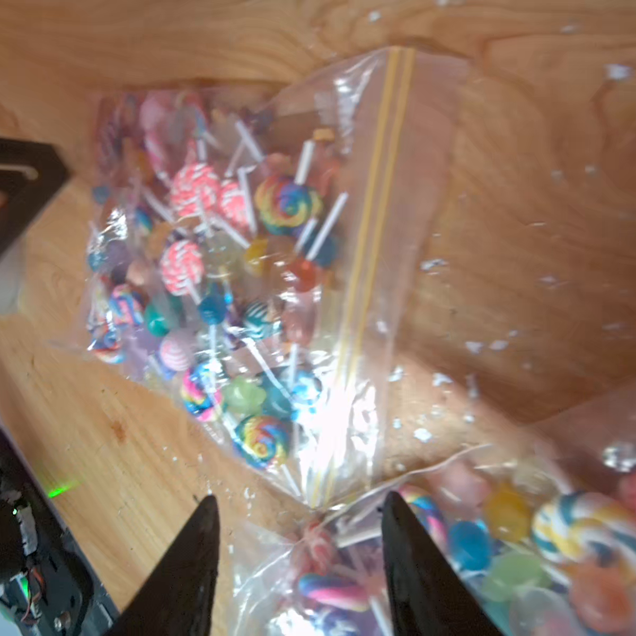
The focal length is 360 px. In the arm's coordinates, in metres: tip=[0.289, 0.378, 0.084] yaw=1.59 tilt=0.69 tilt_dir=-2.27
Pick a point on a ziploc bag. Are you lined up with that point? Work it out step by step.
Ziploc bag: pixel (269, 206)
Going straight down, the gripper lands at: (388, 433)
Offset right in the image ≈ -0.053 m
Offset up in the image ≈ 0.093 m
Image right, in the arm's axes = (cos(yaw), sin(yaw)) = (cos(1.59), sin(1.59)) = (-0.019, 1.000)
Image up, in the arm's axes = (-sin(yaw), cos(yaw)) = (-1.000, -0.019)
Move = offset right × image right + offset up × image up = -0.053 × (-0.019, 1.000) + 0.093 × (-1.000, -0.019) = (-0.092, -0.055) m
Goal = tip + move = (0.289, 0.378) + (-0.092, -0.055) = (0.197, 0.323) m
Length of the move = √((-0.092)² + (-0.055)²) = 0.107 m
Lined up (within 0.02 m)? 0.107 ≥ 0.02, so no
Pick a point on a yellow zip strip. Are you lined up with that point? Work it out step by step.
Yellow zip strip: pixel (393, 51)
Going straight down, the gripper lands at: (388, 433)
Offset right in the image ≈ 0.002 m
Offset up in the image ≈ 0.146 m
Image right, in the arm's axes = (cos(yaw), sin(yaw)) = (cos(1.59), sin(1.59)) = (-0.019, 1.000)
Image up, in the arm's axes = (-sin(yaw), cos(yaw)) = (-1.000, -0.019)
Move = offset right × image right + offset up × image up = 0.002 × (-0.019, 1.000) + 0.146 × (-1.000, -0.019) = (-0.146, -0.001) m
Goal = tip + move = (0.289, 0.378) + (-0.146, -0.001) = (0.143, 0.377) m
Length of the move = √((-0.146)² + (-0.001)²) = 0.146 m
Lined up (within 0.02 m)? 0.146 ≥ 0.02, so no
